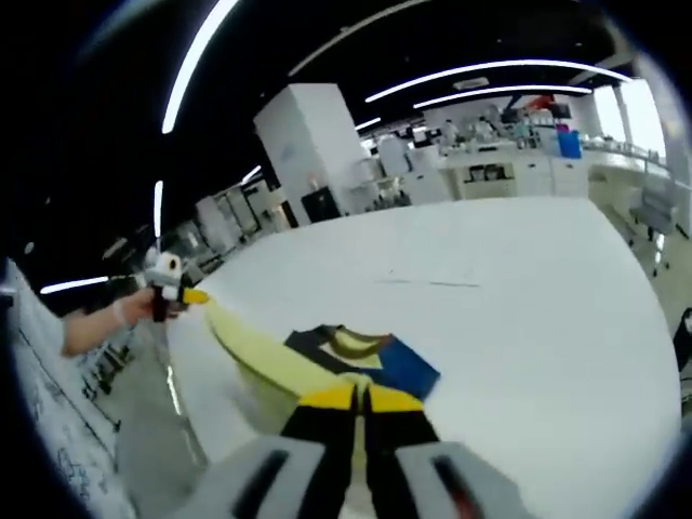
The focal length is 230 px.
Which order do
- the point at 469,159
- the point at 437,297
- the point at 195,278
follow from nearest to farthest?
1. the point at 437,297
2. the point at 469,159
3. the point at 195,278

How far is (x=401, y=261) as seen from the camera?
2.049 ft

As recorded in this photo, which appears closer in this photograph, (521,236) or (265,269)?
(521,236)

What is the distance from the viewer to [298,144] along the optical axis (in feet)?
8.393

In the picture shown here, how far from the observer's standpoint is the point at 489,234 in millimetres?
576

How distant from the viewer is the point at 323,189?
2614 millimetres

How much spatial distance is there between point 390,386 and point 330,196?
2.681 m

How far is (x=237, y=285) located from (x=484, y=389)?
1.081 meters

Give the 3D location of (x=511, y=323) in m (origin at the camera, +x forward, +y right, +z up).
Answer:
(0.311, 0.261, -0.080)

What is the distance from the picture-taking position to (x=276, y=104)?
7.594 feet

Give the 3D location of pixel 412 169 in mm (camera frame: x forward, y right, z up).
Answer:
(2163, 589, 1131)

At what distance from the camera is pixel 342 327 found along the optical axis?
18.26 inches

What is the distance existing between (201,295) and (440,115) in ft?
21.473

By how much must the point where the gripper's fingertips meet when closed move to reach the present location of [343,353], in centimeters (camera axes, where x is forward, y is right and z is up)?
(26.5, -3.6, -8.4)

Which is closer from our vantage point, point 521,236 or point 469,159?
point 521,236

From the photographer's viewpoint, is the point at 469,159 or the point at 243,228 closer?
the point at 469,159

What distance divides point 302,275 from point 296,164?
8.444ft

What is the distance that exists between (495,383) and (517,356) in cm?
5.8

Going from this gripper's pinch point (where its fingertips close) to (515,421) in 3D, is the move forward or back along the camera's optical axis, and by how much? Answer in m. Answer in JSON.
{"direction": "forward", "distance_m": 0.050}

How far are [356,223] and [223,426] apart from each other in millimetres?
1010

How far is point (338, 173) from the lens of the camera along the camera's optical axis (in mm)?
2734

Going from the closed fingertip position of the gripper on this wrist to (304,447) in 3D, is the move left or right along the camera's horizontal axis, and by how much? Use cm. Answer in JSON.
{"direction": "left", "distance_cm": 2.8}

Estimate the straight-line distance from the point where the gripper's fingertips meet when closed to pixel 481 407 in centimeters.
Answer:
20.9

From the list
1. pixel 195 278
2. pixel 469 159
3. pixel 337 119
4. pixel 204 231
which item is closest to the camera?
pixel 469 159

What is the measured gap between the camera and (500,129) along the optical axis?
3.811 meters

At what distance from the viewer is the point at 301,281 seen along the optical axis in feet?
2.459

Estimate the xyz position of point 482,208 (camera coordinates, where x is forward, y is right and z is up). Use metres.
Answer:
(0.744, 0.481, 0.259)
